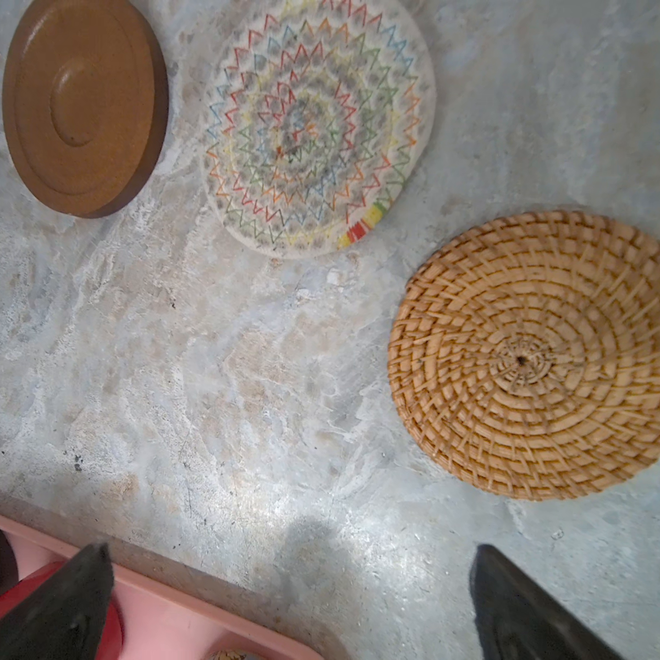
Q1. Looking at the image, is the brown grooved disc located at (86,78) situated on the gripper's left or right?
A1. left

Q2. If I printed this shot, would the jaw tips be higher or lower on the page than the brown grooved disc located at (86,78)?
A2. lower

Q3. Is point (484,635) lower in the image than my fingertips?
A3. yes

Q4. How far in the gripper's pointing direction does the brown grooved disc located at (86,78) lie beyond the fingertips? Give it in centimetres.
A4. 18.2 centimetres

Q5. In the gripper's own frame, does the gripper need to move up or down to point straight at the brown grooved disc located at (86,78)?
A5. up

